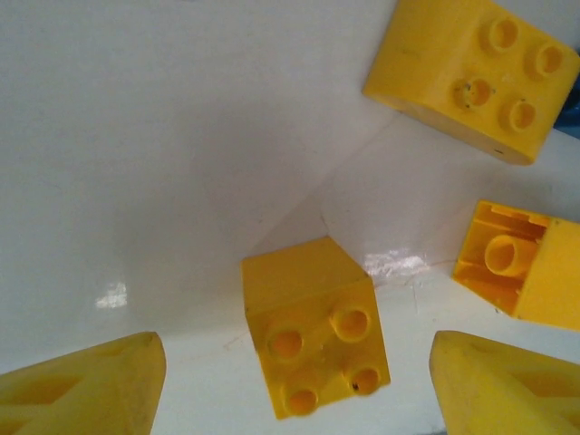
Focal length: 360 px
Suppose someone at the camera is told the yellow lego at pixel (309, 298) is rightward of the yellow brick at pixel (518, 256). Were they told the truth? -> No
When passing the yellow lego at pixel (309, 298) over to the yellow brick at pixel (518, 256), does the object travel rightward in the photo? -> Yes
